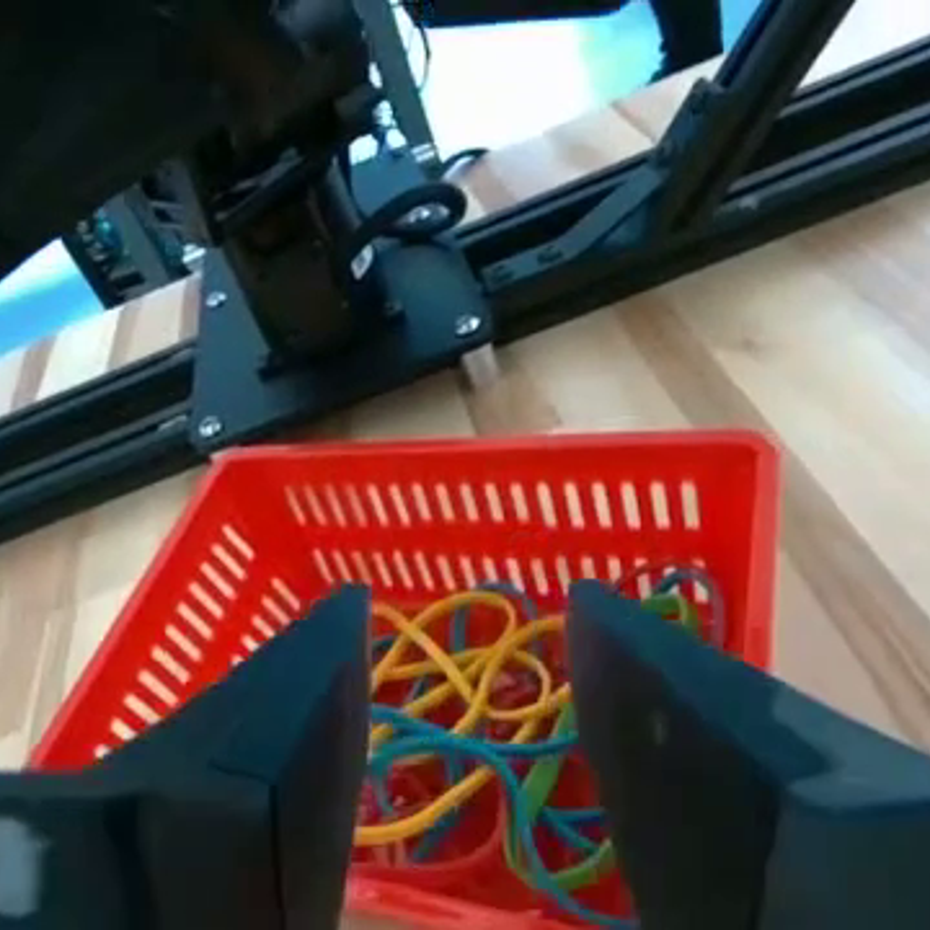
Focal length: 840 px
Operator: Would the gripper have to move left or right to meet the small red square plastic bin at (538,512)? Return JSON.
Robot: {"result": "right"}
